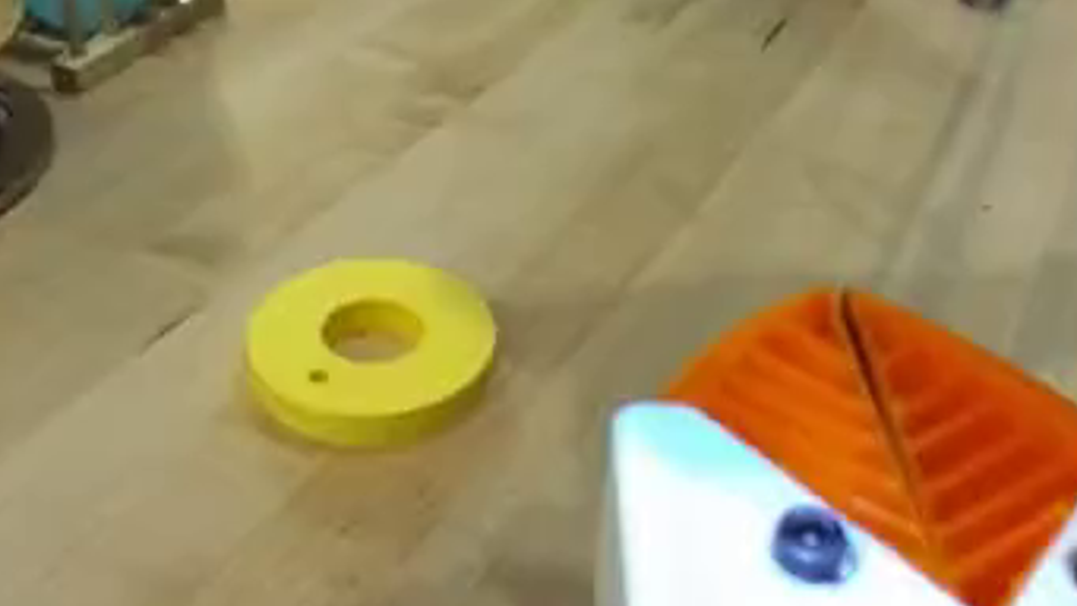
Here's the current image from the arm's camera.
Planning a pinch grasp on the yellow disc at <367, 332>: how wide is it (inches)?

3.4

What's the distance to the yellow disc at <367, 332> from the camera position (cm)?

43.2

